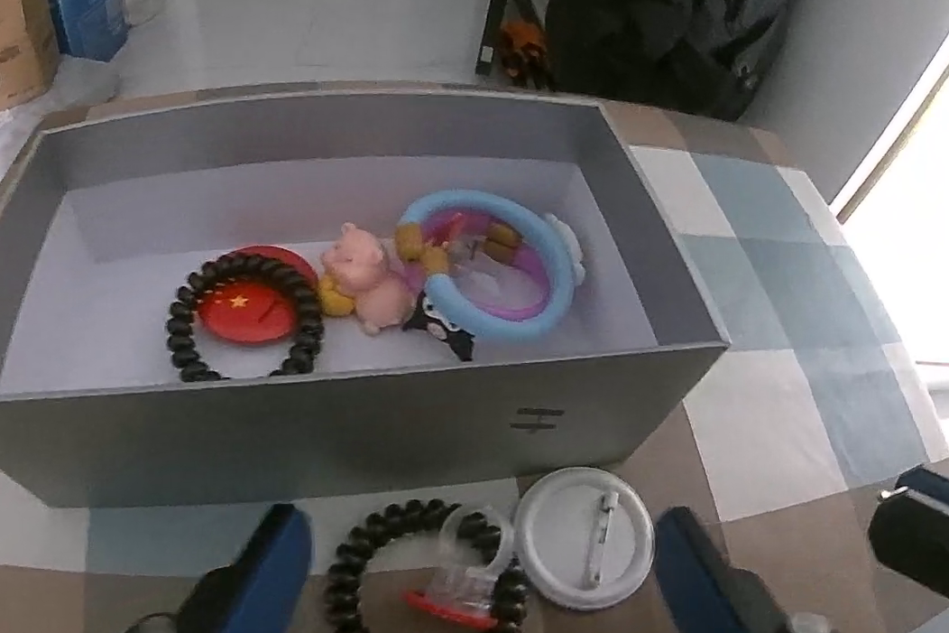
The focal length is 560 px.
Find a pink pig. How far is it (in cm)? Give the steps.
Position in the image: (356, 263)
Endpoints: (334, 243), (384, 327)
Size in the image = √((384 - 334)² + (327 - 243)²) = 98 px
Actual size ≈ 3.1 cm
Distance = focal length · actual size / size in the image = 560 · 3.1 / 98 = 17.7 cm
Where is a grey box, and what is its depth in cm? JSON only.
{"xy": [51, 368], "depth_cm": 13.4}
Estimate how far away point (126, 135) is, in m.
0.133
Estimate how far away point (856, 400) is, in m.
0.197
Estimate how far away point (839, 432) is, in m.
0.187
